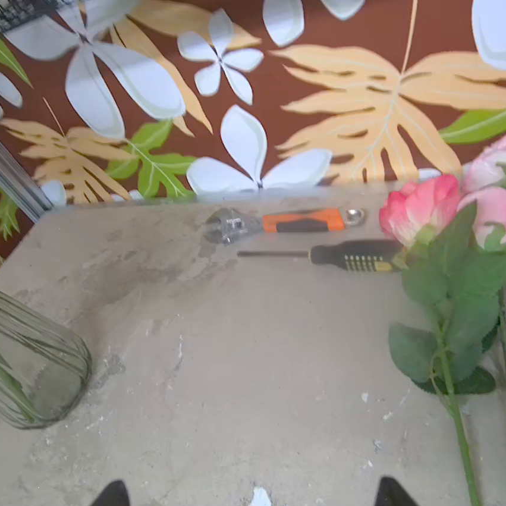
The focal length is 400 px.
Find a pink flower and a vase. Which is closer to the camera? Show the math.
Pink flower: at (423, 205), depth: about 34.1 cm
Vase: at (18, 358), depth: about 38.1 cm
Comparison: 34.1 < 38.1
Closer to the camera: pink flower
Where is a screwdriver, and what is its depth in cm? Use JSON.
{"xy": [363, 254], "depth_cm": 37.9}
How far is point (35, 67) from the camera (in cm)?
54.7
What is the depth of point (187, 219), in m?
0.56
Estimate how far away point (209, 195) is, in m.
0.61
